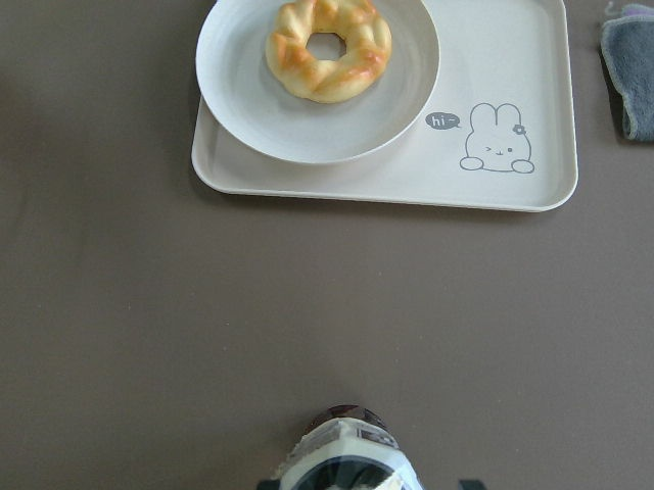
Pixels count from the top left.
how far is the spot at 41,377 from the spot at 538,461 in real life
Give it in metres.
0.362
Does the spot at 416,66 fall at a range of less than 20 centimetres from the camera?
no
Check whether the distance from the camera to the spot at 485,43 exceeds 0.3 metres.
yes
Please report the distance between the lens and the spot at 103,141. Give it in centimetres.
39.9
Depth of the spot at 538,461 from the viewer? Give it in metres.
0.326
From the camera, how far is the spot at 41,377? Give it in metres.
0.349
